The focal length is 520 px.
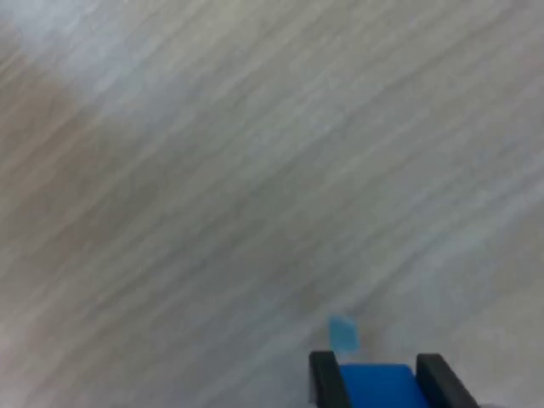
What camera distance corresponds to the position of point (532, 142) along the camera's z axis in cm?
17.0

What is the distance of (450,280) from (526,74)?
0.072 metres

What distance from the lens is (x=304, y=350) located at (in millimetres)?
188

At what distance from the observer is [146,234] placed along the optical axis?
0.175 m

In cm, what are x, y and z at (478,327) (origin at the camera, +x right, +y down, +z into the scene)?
(7.4, 4.4, 18.7)

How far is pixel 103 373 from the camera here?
0.617 feet

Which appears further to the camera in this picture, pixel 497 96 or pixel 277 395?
pixel 277 395

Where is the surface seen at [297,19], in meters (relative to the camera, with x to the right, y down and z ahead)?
(0.008, -0.056, 0.158)

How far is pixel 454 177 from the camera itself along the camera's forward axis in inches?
6.79

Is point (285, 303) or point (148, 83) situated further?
point (285, 303)

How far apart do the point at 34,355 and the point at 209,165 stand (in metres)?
0.093

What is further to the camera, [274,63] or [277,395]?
[277,395]

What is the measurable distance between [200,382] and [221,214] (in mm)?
64

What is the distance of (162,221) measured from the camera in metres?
0.174

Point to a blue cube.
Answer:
[380,388]

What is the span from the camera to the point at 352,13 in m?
0.158

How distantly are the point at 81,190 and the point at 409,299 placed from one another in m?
0.118

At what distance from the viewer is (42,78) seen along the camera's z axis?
161 millimetres
